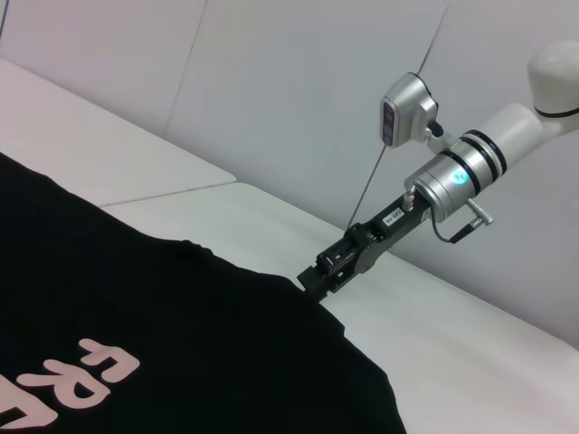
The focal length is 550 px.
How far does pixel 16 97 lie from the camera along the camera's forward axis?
85.1 centimetres

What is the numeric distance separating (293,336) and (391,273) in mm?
324

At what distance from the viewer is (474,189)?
54.5 cm

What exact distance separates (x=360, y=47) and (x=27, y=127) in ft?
1.58

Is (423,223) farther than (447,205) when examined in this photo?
Yes

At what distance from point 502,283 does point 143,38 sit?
0.70 metres

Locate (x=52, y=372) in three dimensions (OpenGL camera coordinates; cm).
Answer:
(-14.0, -9.3, -33.8)

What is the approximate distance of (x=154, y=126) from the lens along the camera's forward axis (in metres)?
0.97

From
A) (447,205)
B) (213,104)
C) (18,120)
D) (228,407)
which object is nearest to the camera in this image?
(228,407)

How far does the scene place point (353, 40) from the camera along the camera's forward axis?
826 mm

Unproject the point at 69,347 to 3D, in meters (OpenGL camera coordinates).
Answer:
(-0.141, -0.084, -0.366)

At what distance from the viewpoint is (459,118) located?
0.80 metres

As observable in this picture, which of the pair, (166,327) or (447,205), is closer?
(166,327)

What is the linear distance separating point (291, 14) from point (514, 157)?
17.81 inches

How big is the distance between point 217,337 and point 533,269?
552 millimetres

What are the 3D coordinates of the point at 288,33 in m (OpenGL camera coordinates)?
(0.008, 0.291, -0.858)

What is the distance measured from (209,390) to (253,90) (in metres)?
0.61

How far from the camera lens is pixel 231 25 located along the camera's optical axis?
0.89 meters

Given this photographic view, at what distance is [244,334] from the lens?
0.46m

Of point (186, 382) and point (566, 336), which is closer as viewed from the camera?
point (186, 382)

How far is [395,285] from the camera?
73.1cm

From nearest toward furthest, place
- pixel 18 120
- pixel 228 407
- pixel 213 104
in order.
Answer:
pixel 228 407 → pixel 18 120 → pixel 213 104

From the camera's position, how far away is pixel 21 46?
1.03m
